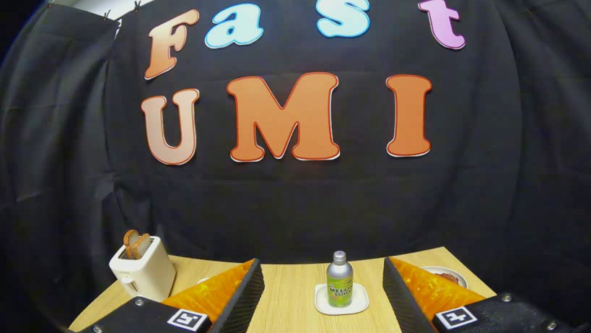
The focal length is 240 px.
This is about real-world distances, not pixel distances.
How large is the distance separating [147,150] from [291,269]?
74.7cm

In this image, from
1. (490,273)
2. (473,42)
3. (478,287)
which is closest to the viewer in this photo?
(478,287)

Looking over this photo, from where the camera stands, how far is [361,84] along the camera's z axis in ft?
2.235

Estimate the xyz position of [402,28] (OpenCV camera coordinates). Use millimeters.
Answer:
(353, -556, 626)

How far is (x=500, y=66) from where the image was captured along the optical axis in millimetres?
590

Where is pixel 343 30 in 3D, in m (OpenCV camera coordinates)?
(0.144, -0.515, 0.648)

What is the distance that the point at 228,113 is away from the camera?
0.745m

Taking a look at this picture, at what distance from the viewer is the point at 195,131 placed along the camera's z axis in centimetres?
77.5

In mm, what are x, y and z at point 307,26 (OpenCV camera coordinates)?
(22, -532, 656)

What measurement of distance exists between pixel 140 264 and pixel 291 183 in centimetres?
54.3

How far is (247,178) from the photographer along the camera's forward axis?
0.785 metres

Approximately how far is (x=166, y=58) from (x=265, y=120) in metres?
0.516

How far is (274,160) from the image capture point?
76.1 centimetres

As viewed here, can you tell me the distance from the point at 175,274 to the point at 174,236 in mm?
291

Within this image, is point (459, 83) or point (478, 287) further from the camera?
point (459, 83)

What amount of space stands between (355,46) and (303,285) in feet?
2.797

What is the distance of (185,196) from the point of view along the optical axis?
0.837 m

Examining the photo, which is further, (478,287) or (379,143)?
(379,143)

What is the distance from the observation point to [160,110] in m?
0.776

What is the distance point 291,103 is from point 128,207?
0.913m

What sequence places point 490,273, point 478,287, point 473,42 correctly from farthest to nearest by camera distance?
point 490,273 > point 473,42 > point 478,287

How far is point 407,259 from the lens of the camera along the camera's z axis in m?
0.635

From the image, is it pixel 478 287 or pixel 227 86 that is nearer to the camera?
pixel 478 287
